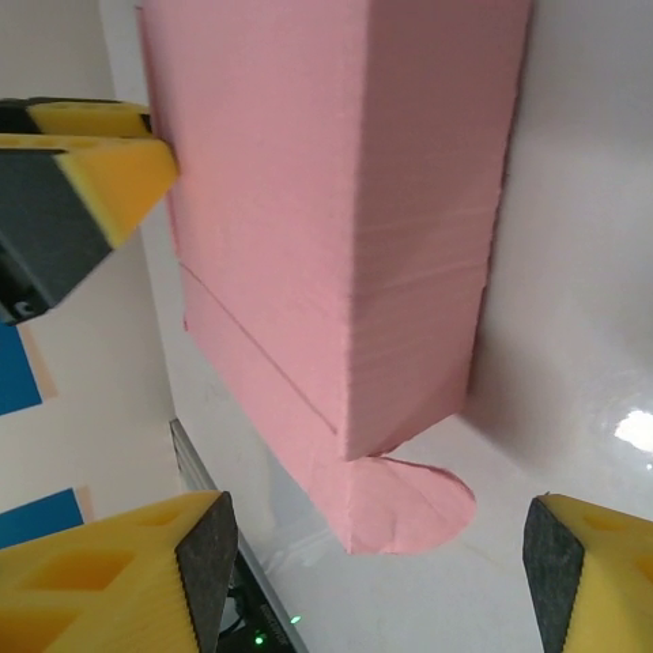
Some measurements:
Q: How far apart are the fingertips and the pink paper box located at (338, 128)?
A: The pink paper box located at (338, 128) is 0.071 m away.
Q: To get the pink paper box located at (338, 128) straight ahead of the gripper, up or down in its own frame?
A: In the tool frame, the vertical direction toward the pink paper box located at (338, 128) is up.
